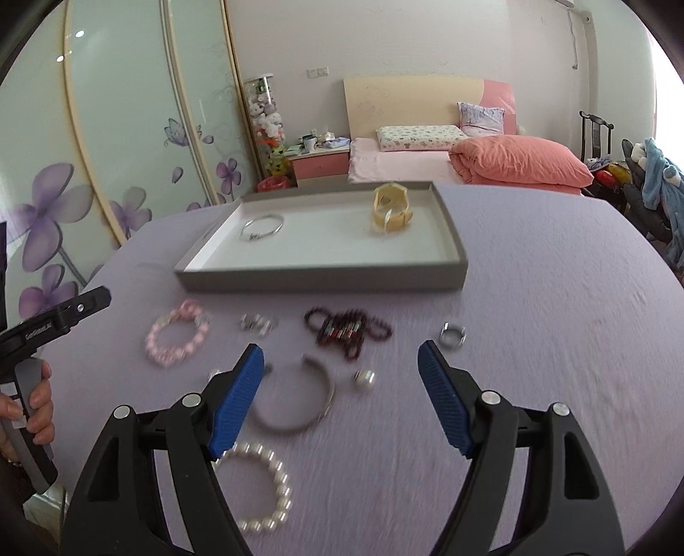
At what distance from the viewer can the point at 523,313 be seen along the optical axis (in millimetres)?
204

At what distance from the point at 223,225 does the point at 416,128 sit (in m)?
1.90

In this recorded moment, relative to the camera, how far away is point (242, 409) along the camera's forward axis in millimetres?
82

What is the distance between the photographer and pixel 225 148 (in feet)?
5.45

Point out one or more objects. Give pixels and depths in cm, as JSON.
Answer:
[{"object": "tray", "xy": [325, 280], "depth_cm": 24.8}]

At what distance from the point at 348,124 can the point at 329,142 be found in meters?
0.28

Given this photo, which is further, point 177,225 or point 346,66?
point 346,66

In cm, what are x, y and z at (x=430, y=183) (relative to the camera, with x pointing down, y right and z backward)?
(-14.3, 13.5, -36.8)

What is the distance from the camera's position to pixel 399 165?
140.5 cm

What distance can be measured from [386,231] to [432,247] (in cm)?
6.3

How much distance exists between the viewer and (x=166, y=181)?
1.13 metres

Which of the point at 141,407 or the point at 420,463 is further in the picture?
the point at 141,407

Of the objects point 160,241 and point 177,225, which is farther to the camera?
point 177,225

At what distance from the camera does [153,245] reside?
0.43 metres

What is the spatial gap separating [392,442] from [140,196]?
1378 mm

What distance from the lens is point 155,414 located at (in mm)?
64

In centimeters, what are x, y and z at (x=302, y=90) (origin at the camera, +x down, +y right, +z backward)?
(-155.4, -32.0, -178.2)

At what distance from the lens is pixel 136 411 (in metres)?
0.17
